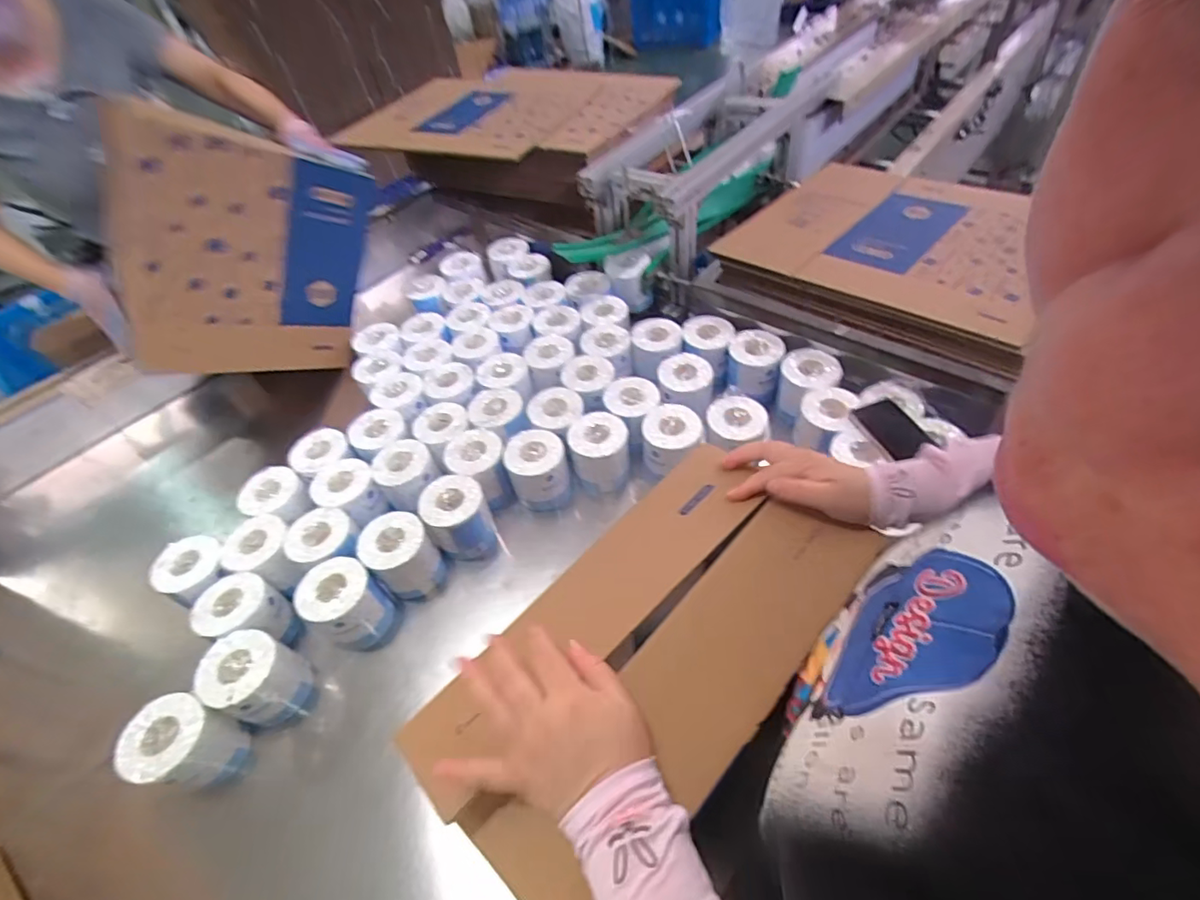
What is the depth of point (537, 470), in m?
0.895
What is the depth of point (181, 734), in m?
0.659
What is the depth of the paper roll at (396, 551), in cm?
85.9
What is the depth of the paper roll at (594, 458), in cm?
95.7
